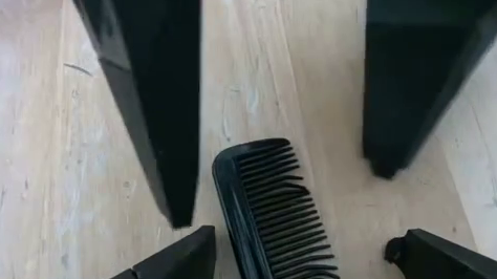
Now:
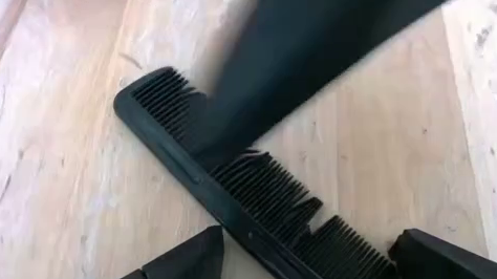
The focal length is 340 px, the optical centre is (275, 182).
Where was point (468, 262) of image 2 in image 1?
on the gripper
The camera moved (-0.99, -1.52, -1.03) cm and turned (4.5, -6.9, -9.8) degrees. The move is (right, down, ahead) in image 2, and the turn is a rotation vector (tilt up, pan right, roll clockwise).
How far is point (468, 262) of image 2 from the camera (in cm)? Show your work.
In image 1: it moves with the camera, so can't triangulate
Depth by eye: about 7.7 cm
